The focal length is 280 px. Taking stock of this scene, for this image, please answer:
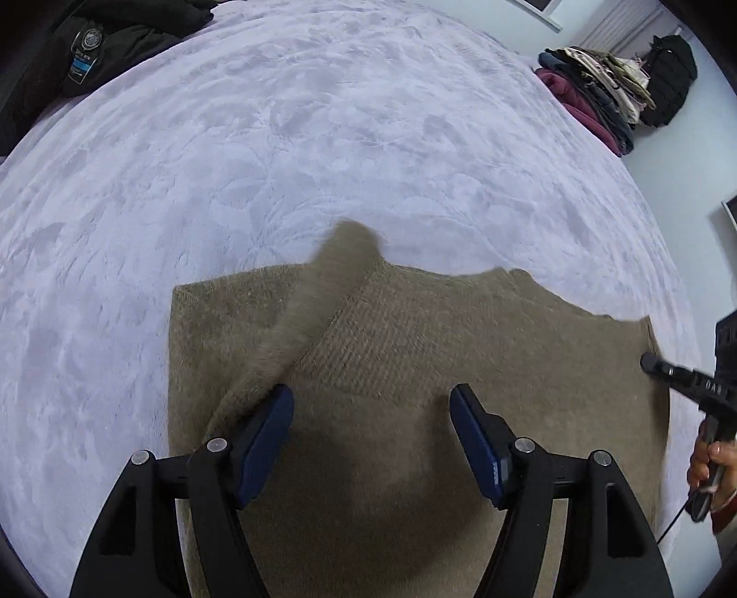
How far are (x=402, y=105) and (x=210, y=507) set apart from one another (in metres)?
0.301

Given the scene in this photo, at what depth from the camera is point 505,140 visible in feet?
0.777

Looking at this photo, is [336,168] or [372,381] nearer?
[372,381]

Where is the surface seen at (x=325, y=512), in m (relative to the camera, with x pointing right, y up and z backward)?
(-0.020, -0.089, -0.103)

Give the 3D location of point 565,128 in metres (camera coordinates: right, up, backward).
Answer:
(0.358, 0.343, -0.343)

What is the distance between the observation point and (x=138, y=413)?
0.314 ft

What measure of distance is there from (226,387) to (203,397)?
0.48 inches

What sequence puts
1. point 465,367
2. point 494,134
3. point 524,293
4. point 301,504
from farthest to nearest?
1. point 494,134
2. point 524,293
3. point 465,367
4. point 301,504

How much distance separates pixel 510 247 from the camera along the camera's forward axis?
18.5 cm

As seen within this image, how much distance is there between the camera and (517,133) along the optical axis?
25.3cm

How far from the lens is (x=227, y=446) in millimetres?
68

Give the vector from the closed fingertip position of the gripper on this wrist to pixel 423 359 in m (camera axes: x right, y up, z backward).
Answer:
(0.026, 0.012, -0.007)

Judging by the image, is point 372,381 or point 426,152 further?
point 426,152

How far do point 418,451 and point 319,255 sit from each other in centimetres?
11.0

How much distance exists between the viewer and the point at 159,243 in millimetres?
122

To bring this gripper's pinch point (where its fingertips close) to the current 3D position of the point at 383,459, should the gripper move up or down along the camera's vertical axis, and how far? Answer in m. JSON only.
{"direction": "down", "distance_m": 0.031}

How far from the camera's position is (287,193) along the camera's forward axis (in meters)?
0.152

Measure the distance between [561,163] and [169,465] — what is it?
17.11 inches

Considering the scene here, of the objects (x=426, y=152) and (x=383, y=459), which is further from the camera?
(x=426, y=152)

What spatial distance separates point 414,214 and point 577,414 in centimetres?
18.1

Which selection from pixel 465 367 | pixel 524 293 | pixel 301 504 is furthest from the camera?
pixel 524 293

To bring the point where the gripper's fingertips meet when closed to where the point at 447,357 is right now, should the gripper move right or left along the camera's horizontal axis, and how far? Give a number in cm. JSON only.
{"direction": "right", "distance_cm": 3.9}

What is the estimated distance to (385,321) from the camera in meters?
0.139

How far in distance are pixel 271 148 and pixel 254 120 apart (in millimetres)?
39

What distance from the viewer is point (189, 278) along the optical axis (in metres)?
0.123

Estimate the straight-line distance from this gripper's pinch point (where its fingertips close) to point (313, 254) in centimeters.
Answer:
7.4

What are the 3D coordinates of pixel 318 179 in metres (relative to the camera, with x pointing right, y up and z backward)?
(-0.033, 0.084, -0.161)
